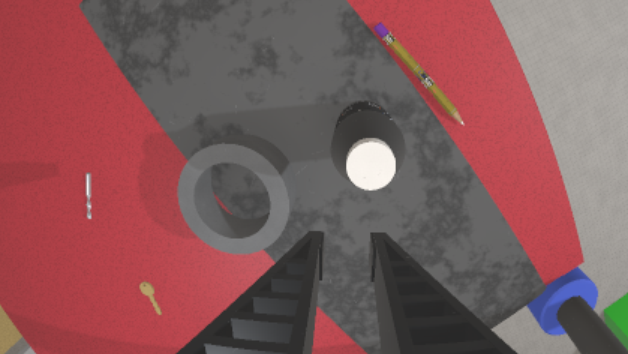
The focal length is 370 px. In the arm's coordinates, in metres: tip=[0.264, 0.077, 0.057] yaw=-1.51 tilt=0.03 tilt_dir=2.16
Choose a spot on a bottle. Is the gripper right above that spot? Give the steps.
Bottle: at (367, 153)
Spot straight below the gripper: (349, 172)
Gap right in the picture ~ 0.010 m
Gap up in the picture ~ 0.018 m
Picture right, in the arm's axes = (cos(yaw), sin(yaw)) = (cos(-1.51), sin(-1.51)) = (0.061, -0.998)
Picture up, in the arm's axes = (-sin(yaw), cos(yaw)) = (0.998, 0.061)
Move = gap right * picture right + gap up * picture up = 0.010 * (0.061, -0.998) + 0.018 * (0.998, 0.061) = (0.019, -0.009) m
New position = tip + move = (0.264, 0.077) + (0.019, -0.009) = (0.283, 0.068) m
Length of the move = sqrt(0.019**2 + (-0.009)**2) = 0.021 m
Lined up (within 0.02 m)? 0.021 >= 0.02, so no
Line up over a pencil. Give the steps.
Pencil: at (417, 71)
Spot straight below the gripper: (349, 172)
Gap right in the picture ~ 0.061 m
Gap up in the picture ~ 0.068 m
Picture right, in the arm's axes = (cos(yaw), sin(yaw)) = (cos(-1.51), sin(-1.51)) = (0.061, -0.998)
Picture up, in the arm's axes = (-sin(yaw), cos(yaw)) = (0.998, 0.061)
Move = gap right * picture right + gap up * picture up = 0.061 * (0.061, -0.998) + 0.068 * (0.998, 0.061) = (0.072, -0.057) m
New position = tip + move = (0.264, 0.077) + (0.072, -0.057) = (0.336, 0.020) m
Length of the move = sqrt(0.072**2 + (-0.057)**2) = 0.092 m
Already lined up (within 0.02 m)? 0.092 >= 0.02, so no
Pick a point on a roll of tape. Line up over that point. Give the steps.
Roll of tape: at (218, 218)
Spot straight below the gripper: (349, 172)
Gap right in the picture ~ -0.132 m
Gap up in the picture ~ -0.084 m
Picture right, in the arm's axes = (cos(yaw), sin(yaw)) = (cos(-1.51), sin(-1.51)) = (0.061, -0.998)
Picture up, in the arm's axes = (-sin(yaw), cos(yaw)) = (0.998, 0.061)
Move = gap right * picture right + gap up * picture up = -0.132 * (0.061, -0.998) + (-0.084) * (0.998, 0.061) = (-0.092, 0.127) m
New position = tip + move = (0.264, 0.077) + (-0.092, 0.127) = (0.172, 0.204) m
Length of the move = sqrt((-0.092)**2 + 0.127**2) = 0.157 m
Already lined up (within 0.02 m)? 0.157 >= 0.02, so no
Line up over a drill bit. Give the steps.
Drill bit: at (89, 194)
Spot straight below the gripper: (349, 172)
Gap right in the picture ~ -0.320 m
Gap up in the picture ~ -0.082 m
Picture right, in the arm's axes = (cos(yaw), sin(yaw)) = (cos(-1.51), sin(-1.51)) = (0.061, -0.998)
Picture up, in the arm's axes = (-sin(yaw), cos(yaw)) = (0.998, 0.061)
Move = gap right * picture right + gap up * picture up = -0.320 * (0.061, -0.998) + (-0.082) * (0.998, 0.061) = (-0.101, 0.314) m
New position = tip + move = (0.264, 0.077) + (-0.101, 0.314) = (0.163, 0.391) m
Length of the move = sqrt((-0.101)**2 + 0.314**2) = 0.330 m
Already lined up (within 0.02 m)? 0.330 >= 0.02, so no
